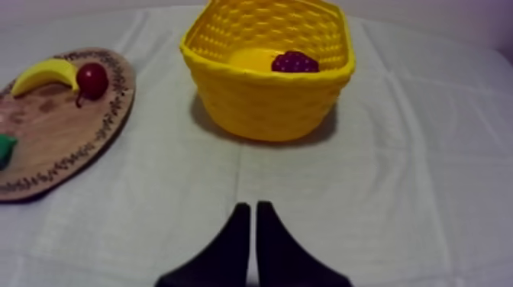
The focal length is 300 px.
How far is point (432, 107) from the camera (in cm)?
39.4
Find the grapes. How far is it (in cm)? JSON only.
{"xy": [295, 63], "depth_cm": 34.6}
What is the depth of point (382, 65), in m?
0.46
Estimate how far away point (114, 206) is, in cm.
27.1
